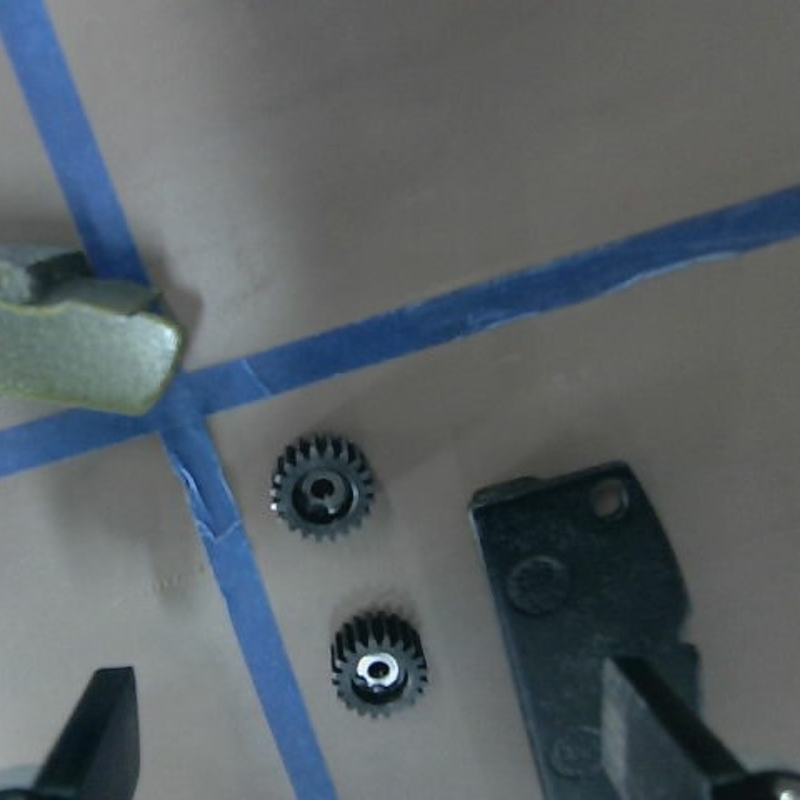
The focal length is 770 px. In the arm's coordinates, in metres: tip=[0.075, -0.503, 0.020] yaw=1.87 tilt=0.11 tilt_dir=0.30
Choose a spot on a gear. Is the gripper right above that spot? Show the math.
Gear: pixel (375, 662)
Going straight down, the gripper lands at: (359, 641)
Offset right in the image: about 0.003 m
Offset up in the image: about -0.006 m
Image right, in the arm's axes = (cos(yaw), sin(yaw)) = (cos(1.87), sin(1.87)) = (-0.295, 0.956)
Image up, in the arm's axes = (-sin(yaw), cos(yaw)) = (-0.956, -0.295)
Move = offset right * image right + offset up * image up = 0.003 * (-0.295, 0.956) + (-0.006) * (-0.956, -0.295) = (0.005, 0.005) m
Goal = tip + move = (0.075, -0.503) + (0.005, 0.005) = (0.080, -0.498) m
Length of the move = sqrt(0.005^2 + 0.005^2) = 0.007 m
Lined up (within 0.02 m)? 0.007 < 0.02, so yes
